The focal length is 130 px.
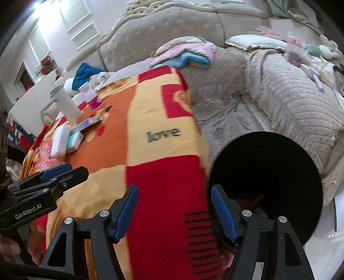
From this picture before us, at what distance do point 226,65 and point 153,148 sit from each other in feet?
3.14

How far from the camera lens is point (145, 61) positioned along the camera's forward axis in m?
1.11

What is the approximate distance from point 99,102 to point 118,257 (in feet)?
1.49

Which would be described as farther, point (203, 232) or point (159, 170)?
point (159, 170)

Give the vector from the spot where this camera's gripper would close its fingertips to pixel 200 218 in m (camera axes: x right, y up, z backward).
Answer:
(0.029, -0.036, -0.004)

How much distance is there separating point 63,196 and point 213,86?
42.90 inches

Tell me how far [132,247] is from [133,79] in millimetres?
537

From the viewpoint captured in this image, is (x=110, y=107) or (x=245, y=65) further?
(x=245, y=65)

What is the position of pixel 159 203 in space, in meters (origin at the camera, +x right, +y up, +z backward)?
(-0.017, -0.060, -0.150)

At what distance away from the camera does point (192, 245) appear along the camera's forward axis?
114 mm

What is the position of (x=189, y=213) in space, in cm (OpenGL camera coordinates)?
(1.8, -6.8, -13.8)

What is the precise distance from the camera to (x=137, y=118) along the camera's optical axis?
0.26 m

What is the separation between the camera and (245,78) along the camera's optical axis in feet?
2.67

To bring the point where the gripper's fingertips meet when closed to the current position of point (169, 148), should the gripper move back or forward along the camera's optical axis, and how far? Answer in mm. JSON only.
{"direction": "forward", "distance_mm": 69}

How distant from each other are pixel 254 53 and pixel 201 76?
0.53 meters

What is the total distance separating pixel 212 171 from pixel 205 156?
46mm

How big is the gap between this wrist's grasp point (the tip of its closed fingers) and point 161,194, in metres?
0.04

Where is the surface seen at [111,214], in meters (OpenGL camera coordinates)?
(-0.040, -0.040, -0.073)

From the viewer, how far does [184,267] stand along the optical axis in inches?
3.90

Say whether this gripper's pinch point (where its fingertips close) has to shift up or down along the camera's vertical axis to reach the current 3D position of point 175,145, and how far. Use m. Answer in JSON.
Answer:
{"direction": "up", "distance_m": 0.048}

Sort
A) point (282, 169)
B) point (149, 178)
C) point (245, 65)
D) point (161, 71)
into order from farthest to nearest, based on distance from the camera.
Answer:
point (245, 65)
point (161, 71)
point (282, 169)
point (149, 178)

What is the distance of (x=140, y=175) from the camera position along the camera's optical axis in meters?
0.18

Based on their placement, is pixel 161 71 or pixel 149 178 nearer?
pixel 149 178

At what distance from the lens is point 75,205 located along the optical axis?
180 millimetres

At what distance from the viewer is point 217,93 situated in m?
0.96

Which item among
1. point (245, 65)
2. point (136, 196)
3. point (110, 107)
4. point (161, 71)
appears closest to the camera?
point (136, 196)

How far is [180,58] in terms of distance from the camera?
0.75 m
